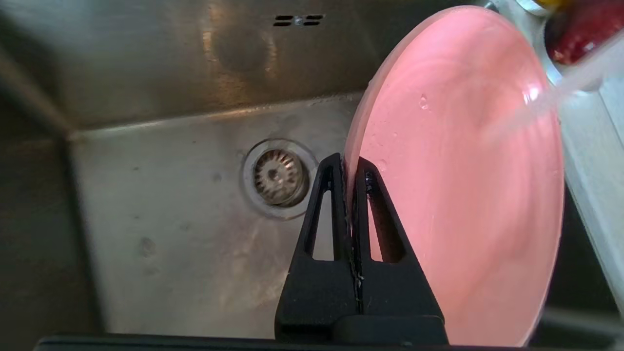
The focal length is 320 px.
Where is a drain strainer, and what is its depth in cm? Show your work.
Pixel: (280, 164)
Endpoints: (267, 214), (287, 140)
Size in the image = √((287 − 267)² + (214 − 140)²) = 77 px
Actual size ≈ 11.1 cm
Depth = focal length × actual size ÷ size in the image = 320 × 11.1 ÷ 77 = 46.1 cm
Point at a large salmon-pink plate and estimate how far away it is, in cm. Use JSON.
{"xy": [475, 186], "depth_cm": 19.7}
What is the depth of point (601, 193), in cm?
35.5
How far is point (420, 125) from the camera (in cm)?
16.7
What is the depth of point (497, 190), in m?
0.206
